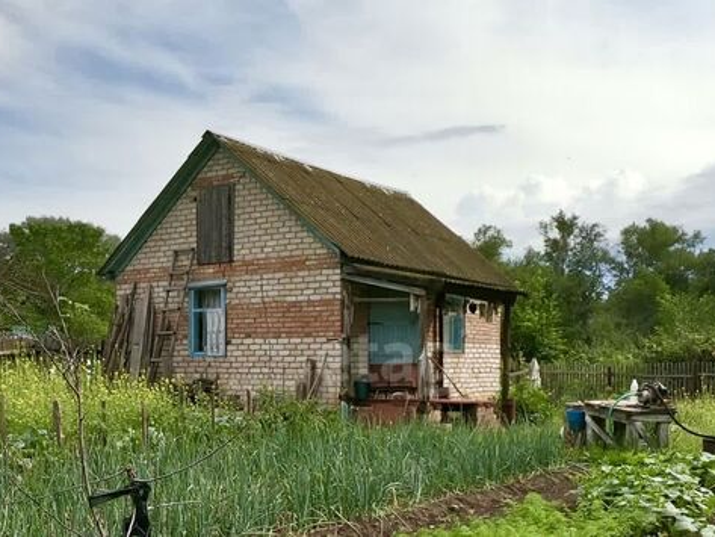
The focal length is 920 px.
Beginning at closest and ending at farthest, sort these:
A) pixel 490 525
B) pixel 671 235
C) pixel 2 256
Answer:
1. pixel 490 525
2. pixel 2 256
3. pixel 671 235

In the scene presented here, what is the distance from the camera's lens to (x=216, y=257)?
16.4m

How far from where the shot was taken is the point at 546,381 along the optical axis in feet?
74.9

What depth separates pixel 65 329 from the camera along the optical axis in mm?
3306

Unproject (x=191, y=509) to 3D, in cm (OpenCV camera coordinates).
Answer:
(-94, 136, 526)

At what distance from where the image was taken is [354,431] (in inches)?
310

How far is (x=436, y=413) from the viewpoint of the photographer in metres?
14.9

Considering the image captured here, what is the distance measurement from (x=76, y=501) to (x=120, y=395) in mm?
6731

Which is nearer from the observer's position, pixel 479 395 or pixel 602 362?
pixel 479 395

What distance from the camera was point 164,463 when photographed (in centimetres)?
646

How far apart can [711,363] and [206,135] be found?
12494 mm

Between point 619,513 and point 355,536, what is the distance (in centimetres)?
182

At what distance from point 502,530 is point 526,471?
3978 mm

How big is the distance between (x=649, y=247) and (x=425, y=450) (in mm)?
45837

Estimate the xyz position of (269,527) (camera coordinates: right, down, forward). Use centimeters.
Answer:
(-52, 154, 551)

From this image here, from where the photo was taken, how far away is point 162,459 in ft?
21.5

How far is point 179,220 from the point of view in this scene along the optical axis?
17.0 meters

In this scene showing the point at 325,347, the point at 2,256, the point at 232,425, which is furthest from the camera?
the point at 325,347

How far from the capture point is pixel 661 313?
38.0 meters

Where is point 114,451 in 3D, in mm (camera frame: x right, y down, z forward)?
(-1735, 1306, 6664)

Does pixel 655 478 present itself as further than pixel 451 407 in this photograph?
No

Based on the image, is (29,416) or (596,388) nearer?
(29,416)

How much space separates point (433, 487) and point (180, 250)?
420 inches
